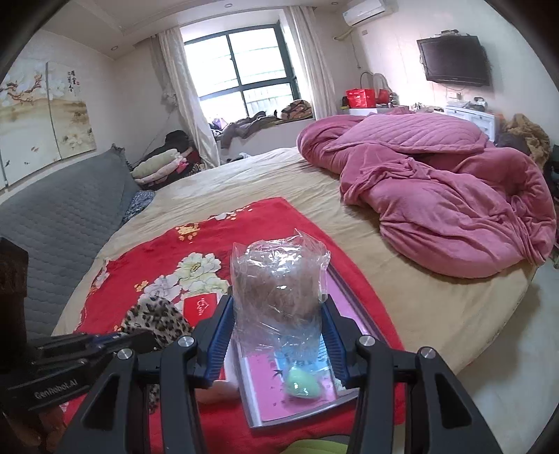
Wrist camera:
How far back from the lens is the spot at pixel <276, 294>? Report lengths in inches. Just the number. 3.9
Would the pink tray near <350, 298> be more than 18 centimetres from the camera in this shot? Yes.
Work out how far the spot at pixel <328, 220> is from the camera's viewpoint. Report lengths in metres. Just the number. 0.650
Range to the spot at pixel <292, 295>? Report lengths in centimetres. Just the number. 9.9
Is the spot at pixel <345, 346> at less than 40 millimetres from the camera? No.
